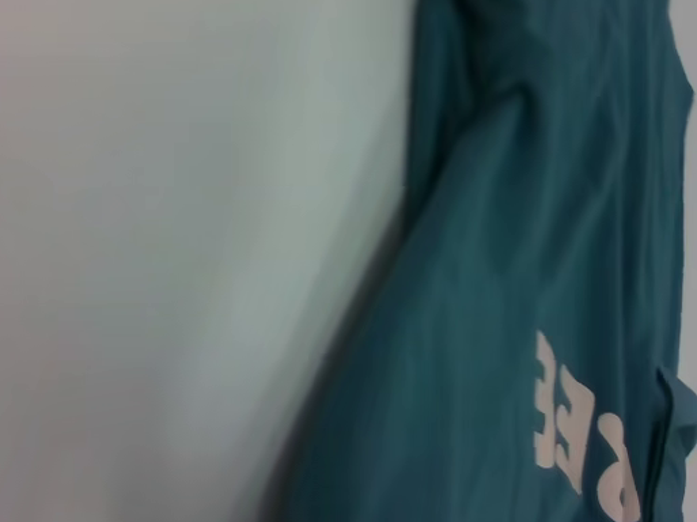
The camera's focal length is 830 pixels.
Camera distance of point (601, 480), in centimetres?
About 38 cm.

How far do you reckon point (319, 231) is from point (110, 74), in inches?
About 3 in.

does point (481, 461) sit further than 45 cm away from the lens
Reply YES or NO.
NO.

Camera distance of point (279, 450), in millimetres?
About 193 mm.

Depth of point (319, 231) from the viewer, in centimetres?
About 22 cm.

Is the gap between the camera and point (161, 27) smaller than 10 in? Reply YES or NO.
YES.

